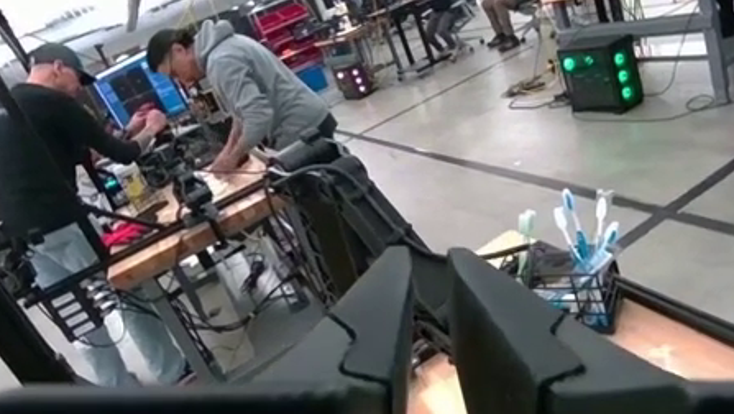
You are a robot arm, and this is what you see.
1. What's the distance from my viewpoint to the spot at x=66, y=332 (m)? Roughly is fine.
1.9
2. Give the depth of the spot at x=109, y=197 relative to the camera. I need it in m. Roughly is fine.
2.6
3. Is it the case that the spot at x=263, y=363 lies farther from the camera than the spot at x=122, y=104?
No.
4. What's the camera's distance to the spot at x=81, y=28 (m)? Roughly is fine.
4.8
